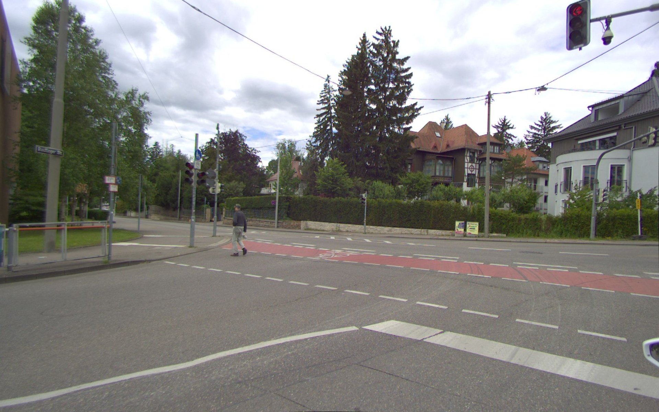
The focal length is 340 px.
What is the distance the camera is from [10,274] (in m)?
7.21

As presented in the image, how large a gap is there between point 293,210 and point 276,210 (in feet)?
6.77

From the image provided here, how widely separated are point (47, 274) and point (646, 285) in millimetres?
12799

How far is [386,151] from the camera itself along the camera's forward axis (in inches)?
1660

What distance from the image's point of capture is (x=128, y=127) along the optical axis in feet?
67.0

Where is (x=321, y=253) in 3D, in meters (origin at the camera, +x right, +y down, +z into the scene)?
(-0.36, 1.44, 11.14)

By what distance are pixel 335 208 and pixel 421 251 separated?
787 inches

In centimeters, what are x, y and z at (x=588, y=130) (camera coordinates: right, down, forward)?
(2592, -760, 3422)

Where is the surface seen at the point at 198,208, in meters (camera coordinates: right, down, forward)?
(-20.39, -0.04, 51.79)

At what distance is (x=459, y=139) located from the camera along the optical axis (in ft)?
171

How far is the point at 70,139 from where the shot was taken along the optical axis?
17.5 m

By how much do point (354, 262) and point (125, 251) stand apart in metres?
7.08

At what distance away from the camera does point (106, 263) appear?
28.7 feet

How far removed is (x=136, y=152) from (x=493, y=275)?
2052 cm

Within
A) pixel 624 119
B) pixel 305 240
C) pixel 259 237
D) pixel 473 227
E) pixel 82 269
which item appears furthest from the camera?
pixel 624 119

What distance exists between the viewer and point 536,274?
7665 millimetres

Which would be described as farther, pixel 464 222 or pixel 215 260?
pixel 464 222

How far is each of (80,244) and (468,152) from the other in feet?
171

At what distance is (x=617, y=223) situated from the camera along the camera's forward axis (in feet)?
75.3

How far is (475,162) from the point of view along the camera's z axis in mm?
51593

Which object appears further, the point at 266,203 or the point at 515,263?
the point at 266,203

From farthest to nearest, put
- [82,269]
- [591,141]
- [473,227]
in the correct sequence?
1. [591,141]
2. [473,227]
3. [82,269]
